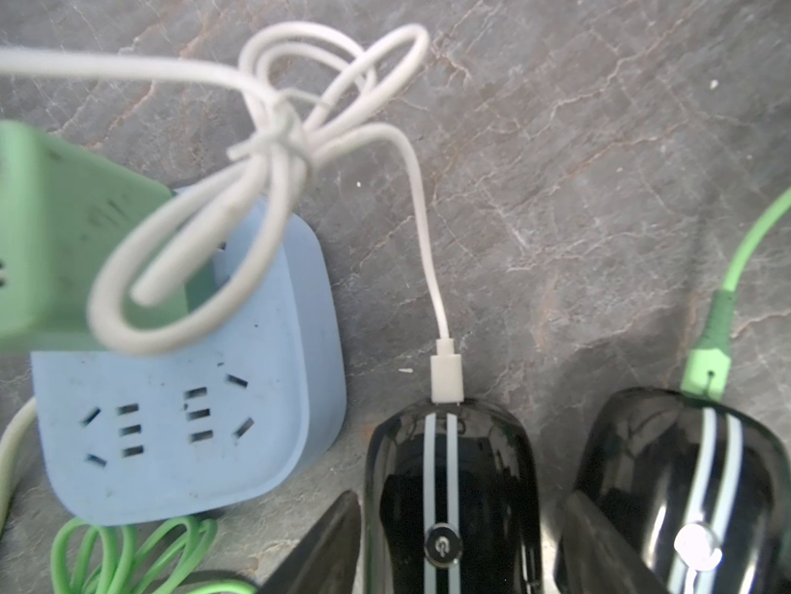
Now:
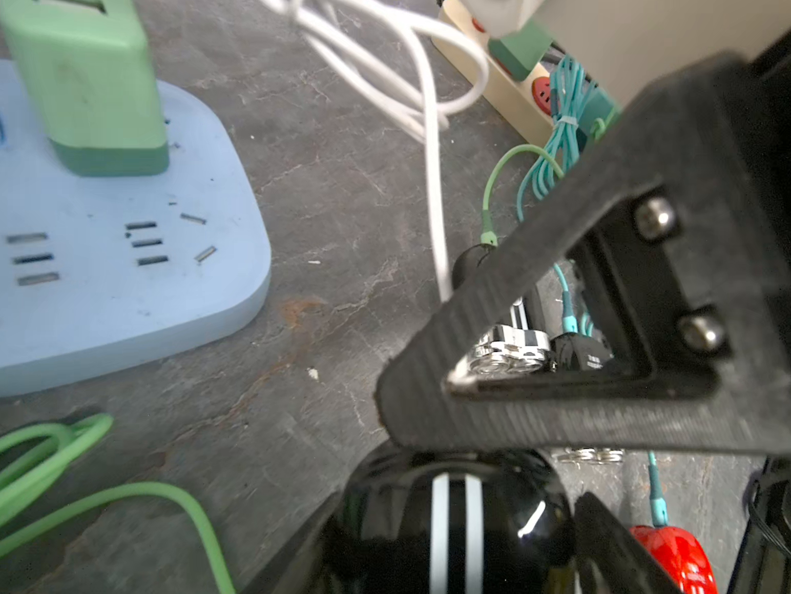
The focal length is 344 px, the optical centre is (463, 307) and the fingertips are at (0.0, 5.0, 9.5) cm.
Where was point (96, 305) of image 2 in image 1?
[163, 483]
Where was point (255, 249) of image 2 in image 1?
[288, 419]
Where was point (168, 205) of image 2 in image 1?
[217, 366]
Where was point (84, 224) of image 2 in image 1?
[157, 393]
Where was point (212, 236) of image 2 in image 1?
[251, 405]
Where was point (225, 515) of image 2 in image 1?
out of view
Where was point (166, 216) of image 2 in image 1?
[214, 381]
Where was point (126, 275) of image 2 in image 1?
[182, 453]
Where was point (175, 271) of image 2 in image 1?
[216, 450]
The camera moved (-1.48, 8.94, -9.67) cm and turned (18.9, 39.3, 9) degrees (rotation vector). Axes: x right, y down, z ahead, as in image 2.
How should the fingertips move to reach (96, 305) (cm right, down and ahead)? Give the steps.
In image 1: (163, 483)
Lens distortion: small
Corrected for the turn = (163, 483) rotated by (-18.9, -39.3, -9) degrees = (-9986, 8215)
Disparity in x = -9986 - 96 = -10082 px
Pixels from centre = -9986 - 463 = -10449 px
Depth = (focal length * move right - pixels from centre * move ahead) / disparity = (344 * (-1.48) - (-10449) * (-9.67)) / (-10082) = (-509.12 - 101041.83) / (-10082) = -101550.95 / (-10082) = 10.1 cm
Right of the camera = (x - centre x) * depth / focal length = (96 - 463) * 10.1 / 344 = -10.8 cm
Down from the camera = (y - centre y) * depth / focal length = (305 - 307) * 10.1 / 344 = -0.1 cm
From the fingertips = (right, down, depth) - fingertips = (-10.8, -0.1, 10.1) - (0.0, 5.0, 9.5) = (-10.8, -5.1, 0.6) cm
Between the fingers? no
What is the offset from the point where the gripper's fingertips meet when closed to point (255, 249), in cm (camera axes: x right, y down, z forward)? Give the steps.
In image 1: (288, 419)
Lens distortion: small
Corrected for the turn = (288, 419) rotated by (-18.9, -39.3, -9) degrees = (-516, 1035)
Disparity in y = 1035 - 249 = 786 px
Pixels from centre = 1035 - 307 = 728 px
Depth = (focal length * move down - pixels from centre * move ahead) / disparity = (344 * 8.94 - 728 * (-9.67)) / 786 = (3075.36 - (-7039.76)) / 786 = 10115.12 / 786 = 12.9 cm
Right of the camera: about -7.9 cm
Down from the camera: about -2.0 cm
From the fingertips = (right, down, depth) - fingertips = (-7.9, -2.0, 12.9) - (0.0, 5.0, 9.5) = (-7.9, -7.0, 3.4) cm
Between the fingers? no
